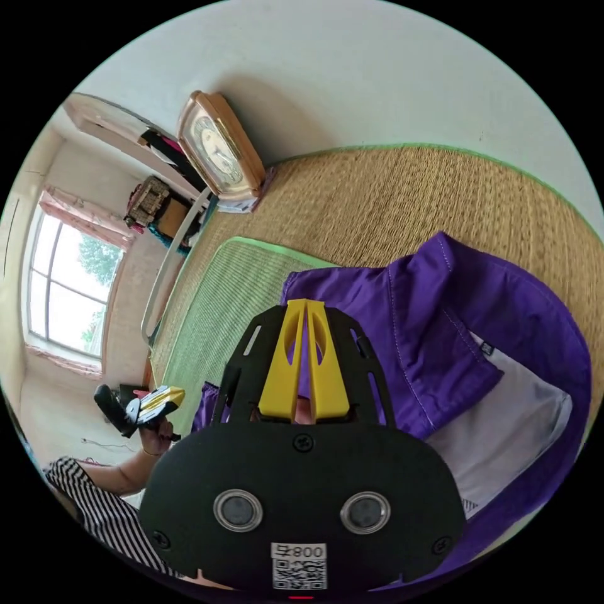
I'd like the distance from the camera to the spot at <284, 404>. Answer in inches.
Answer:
It's about 2.4 inches away.
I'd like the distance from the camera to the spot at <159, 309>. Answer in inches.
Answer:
It's about 75.6 inches away.
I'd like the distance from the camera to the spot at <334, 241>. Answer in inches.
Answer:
It's about 8.7 inches away.
